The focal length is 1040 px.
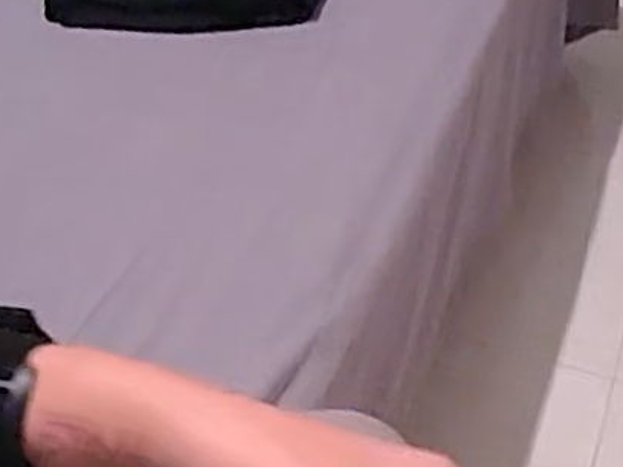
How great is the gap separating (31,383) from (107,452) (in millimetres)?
37

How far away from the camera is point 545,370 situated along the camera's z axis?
1.178 m

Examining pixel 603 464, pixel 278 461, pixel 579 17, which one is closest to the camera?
pixel 278 461

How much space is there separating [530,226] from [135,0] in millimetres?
588

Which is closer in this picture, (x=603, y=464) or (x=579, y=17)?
(x=603, y=464)

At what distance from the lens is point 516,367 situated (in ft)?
3.935

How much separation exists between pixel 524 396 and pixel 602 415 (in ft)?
0.362

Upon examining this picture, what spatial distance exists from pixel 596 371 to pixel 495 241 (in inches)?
7.72

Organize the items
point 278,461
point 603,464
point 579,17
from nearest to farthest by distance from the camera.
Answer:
point 278,461, point 603,464, point 579,17

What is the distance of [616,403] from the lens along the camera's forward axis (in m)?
1.218

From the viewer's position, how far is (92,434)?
0.358 metres

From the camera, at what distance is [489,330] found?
4.102 ft

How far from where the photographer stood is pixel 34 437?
363mm

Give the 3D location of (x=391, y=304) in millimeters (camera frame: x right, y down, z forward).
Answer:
(87, 77, 1141)

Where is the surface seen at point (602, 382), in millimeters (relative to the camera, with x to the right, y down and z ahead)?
(333, 170, 1212)

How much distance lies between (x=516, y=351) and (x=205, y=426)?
90.7 centimetres

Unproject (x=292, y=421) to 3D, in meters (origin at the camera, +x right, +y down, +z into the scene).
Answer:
(-0.007, 0.064, 0.354)

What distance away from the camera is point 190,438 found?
0.349 m

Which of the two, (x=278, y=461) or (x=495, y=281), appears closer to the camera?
(x=278, y=461)

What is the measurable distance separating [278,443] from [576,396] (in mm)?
911

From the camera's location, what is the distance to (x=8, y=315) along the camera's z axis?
38.4 cm

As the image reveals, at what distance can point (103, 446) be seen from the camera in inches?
14.13
